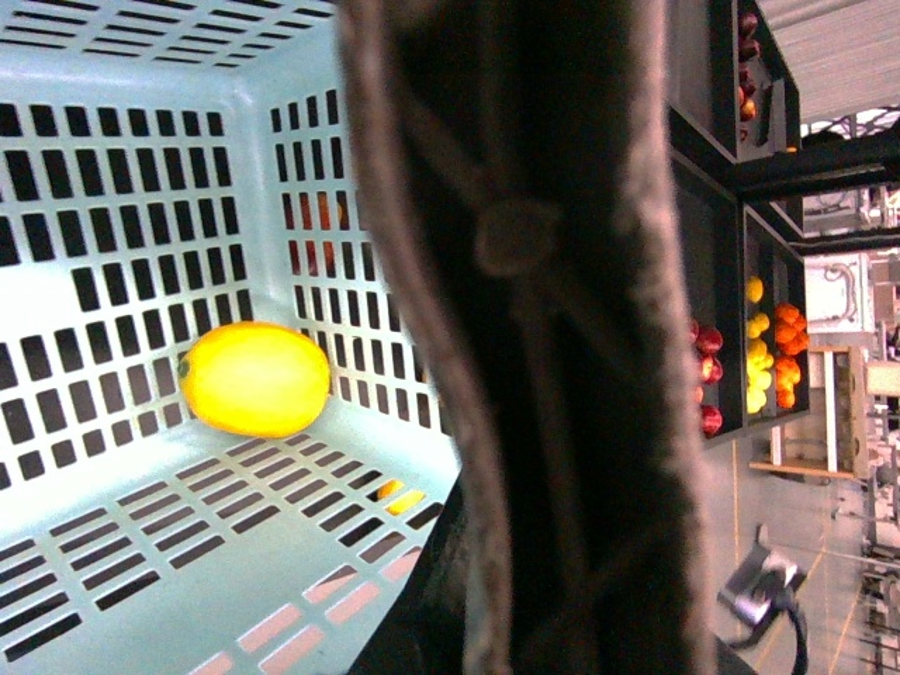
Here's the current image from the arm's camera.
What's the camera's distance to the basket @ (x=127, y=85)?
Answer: roughly 27.4 centimetres
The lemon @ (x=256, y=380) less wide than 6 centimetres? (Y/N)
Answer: N
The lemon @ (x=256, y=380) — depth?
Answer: roughly 30.4 centimetres
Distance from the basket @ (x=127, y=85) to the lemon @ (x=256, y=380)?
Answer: roughly 16.0 centimetres
